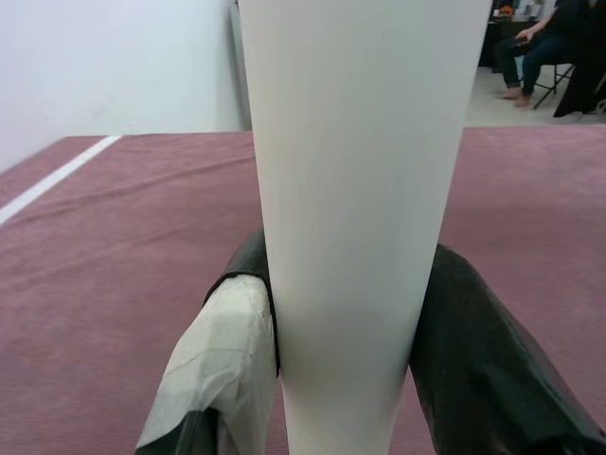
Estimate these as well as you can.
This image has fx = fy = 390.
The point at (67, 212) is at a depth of 16.2 in.
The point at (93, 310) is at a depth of 11.0 in.
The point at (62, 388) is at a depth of 8.8 in.
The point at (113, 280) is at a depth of 12.1 in.
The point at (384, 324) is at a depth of 2.7 in.
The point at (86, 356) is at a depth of 9.5 in.
